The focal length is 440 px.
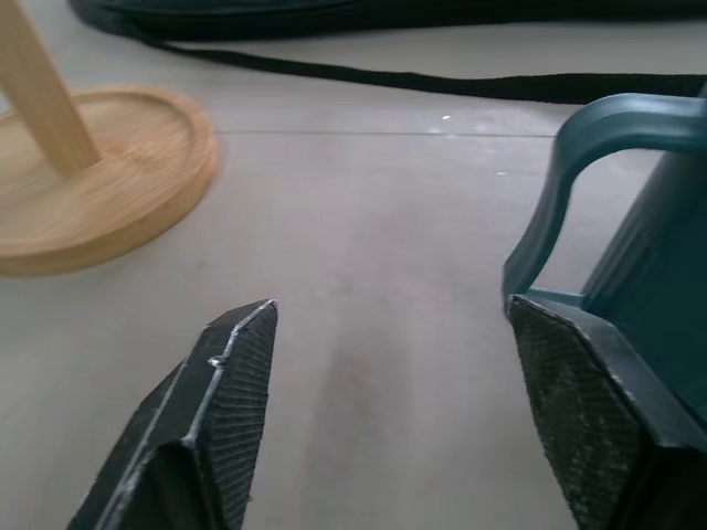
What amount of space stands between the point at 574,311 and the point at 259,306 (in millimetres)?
63

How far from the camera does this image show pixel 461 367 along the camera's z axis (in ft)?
0.478

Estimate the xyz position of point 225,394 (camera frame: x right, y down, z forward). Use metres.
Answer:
(-0.019, 0.020, 0.067)

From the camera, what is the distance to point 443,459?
12.4 cm

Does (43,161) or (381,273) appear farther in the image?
(43,161)

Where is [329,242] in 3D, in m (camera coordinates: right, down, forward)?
(-0.008, -0.010, 0.187)

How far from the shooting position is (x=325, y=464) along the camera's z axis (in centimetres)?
12.4

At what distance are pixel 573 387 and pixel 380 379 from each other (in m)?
0.079

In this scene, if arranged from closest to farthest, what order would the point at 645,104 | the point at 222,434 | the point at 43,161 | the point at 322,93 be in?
the point at 222,434
the point at 645,104
the point at 43,161
the point at 322,93

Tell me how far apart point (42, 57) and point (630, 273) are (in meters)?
0.224

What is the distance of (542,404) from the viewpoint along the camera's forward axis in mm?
83

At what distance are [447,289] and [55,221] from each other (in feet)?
0.546

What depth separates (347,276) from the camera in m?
0.174

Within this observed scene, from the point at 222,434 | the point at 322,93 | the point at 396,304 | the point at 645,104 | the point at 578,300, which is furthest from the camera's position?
the point at 322,93

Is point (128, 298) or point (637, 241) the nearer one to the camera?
point (637, 241)

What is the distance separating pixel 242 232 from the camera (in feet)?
0.633

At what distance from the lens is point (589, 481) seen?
6.7 centimetres

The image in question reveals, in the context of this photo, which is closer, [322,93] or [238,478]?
[238,478]

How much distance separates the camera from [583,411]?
0.069 metres

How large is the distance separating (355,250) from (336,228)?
0.016 m

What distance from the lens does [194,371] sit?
6.8cm

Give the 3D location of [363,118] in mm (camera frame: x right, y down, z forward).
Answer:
(10, -86, 253)
